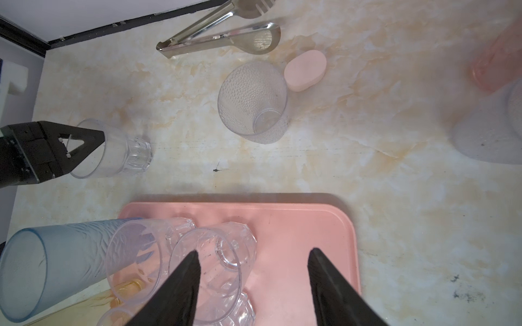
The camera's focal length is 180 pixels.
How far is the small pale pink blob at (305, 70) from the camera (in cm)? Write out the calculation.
Physical span ≈ 4.4 cm
Edges: (297, 56), (313, 84)
Apparent span = √((313 - 297)² + (84 - 56)²) = 32 px
Distance = focal length × physical span / apparent span = 180 × 4.4 / 32 = 24.8 cm
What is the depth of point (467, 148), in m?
0.207
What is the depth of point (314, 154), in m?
0.258
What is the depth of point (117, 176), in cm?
35.6
